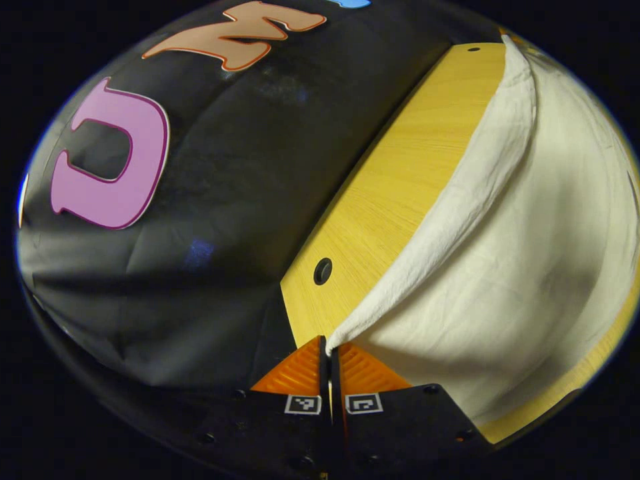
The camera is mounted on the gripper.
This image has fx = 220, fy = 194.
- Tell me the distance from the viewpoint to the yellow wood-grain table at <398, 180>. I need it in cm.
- approximately 31.1 cm
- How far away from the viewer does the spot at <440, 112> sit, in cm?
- approximately 27.6 cm
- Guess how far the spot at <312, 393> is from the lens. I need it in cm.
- approximately 6.6 cm
